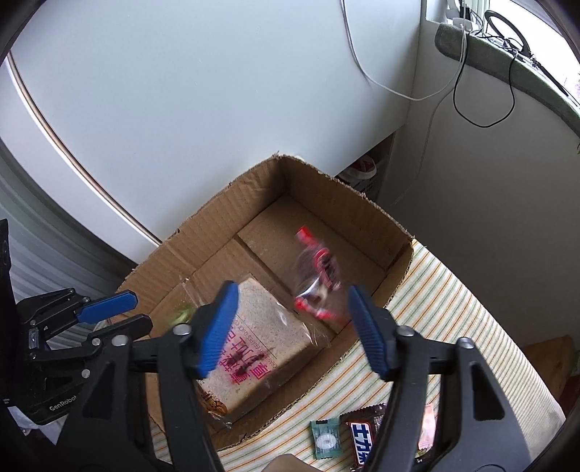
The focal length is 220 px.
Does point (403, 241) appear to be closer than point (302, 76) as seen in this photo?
Yes

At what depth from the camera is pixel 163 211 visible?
229 mm

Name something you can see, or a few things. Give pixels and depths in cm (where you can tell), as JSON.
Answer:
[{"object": "open cardboard box", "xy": [348, 203], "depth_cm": 19.8}, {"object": "green candy packet", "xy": [325, 439]}, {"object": "blurred red-and-clear snack packet", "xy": [317, 280]}]

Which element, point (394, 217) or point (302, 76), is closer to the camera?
point (302, 76)

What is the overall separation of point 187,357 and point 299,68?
0.951 feet

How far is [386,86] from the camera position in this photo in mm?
344

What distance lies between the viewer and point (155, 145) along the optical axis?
0.572 feet

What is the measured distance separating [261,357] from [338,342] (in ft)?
0.20

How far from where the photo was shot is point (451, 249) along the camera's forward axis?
606 mm

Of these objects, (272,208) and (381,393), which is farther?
(272,208)

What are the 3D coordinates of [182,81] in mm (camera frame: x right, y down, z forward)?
(-98, -134, 150)

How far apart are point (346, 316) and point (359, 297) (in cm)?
10.5

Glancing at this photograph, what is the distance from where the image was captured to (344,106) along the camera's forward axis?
0.32 m

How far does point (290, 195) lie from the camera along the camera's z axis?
0.862 feet

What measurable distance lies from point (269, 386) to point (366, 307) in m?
0.12

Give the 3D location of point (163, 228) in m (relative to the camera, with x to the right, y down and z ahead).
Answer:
(-0.157, -0.002, 0.243)

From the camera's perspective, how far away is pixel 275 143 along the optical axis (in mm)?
283

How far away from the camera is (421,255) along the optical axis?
21.0 centimetres
